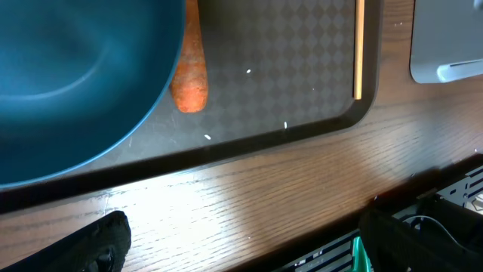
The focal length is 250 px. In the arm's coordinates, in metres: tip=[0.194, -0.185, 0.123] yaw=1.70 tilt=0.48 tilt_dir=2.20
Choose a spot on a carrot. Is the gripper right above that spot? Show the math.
Carrot: pixel (190, 79)
Spot straight below the gripper: (178, 143)
Gap right in the picture: about 0.006 m
Gap up in the picture: about 0.054 m
Picture right, in the arm's axes = (cos(yaw), sin(yaw)) = (cos(1.70), sin(1.70)) = (-0.129, 0.992)
Picture up, in the arm's axes = (-sin(yaw), cos(yaw)) = (-0.992, -0.129)
Move = gap right * picture right + gap up * picture up = 0.006 * (-0.129, 0.992) + 0.054 * (-0.992, -0.129) = (-0.054, -0.001) m
Goal = tip + move = (0.194, -0.185) + (-0.054, -0.001) = (0.140, -0.186) m
Distance to move = sqrt((-0.054)^2 + (-0.001)^2) = 0.054 m
Lined up (within 0.02 m)? 0.054 >= 0.02, so no
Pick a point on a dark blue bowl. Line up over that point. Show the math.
Dark blue bowl: pixel (89, 50)
Spot straight below the gripper: (178, 143)
Gap right in the picture: about -0.059 m
Gap up in the picture: about 0.073 m
Picture right, in the arm's axes = (cos(yaw), sin(yaw)) = (cos(1.70), sin(1.70)) = (-0.129, 0.992)
Picture up, in the arm's axes = (-sin(yaw), cos(yaw)) = (-0.992, -0.129)
Move = gap right * picture right + gap up * picture up = -0.059 * (-0.129, 0.992) + 0.073 * (-0.992, -0.129) = (-0.065, -0.068) m
Goal = tip + move = (0.194, -0.185) + (-0.065, -0.068) = (0.129, -0.253) m
Distance to move = sqrt((-0.065)^2 + (-0.068)^2) = 0.094 m
Lined up to begin with (within 0.02 m)? 0.094 >= 0.02, so no
